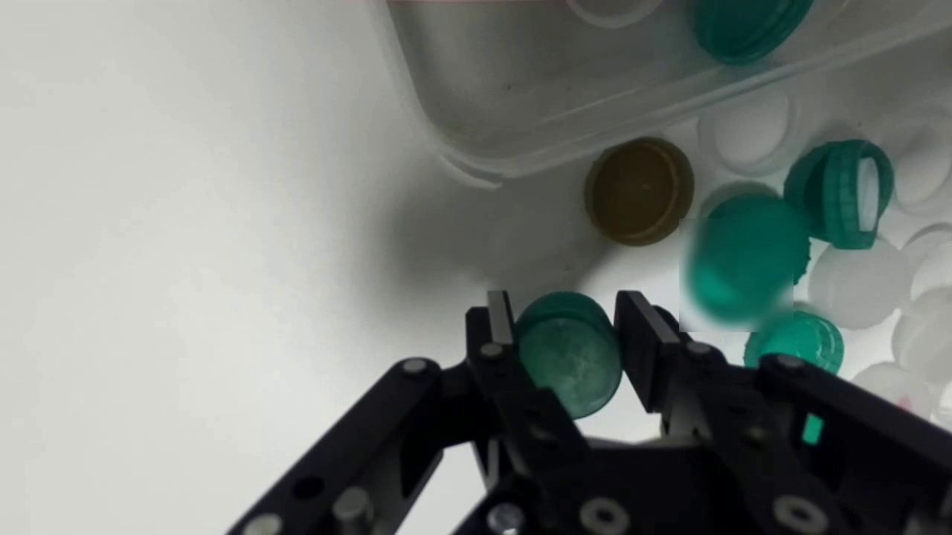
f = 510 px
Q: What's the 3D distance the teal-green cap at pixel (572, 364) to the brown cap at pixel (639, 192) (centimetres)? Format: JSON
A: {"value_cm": 7.7}
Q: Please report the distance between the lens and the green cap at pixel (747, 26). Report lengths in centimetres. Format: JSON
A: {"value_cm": 17.5}
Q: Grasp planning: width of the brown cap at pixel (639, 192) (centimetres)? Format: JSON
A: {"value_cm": 4.3}
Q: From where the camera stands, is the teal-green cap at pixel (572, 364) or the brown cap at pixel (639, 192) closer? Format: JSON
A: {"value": "teal-green cap"}
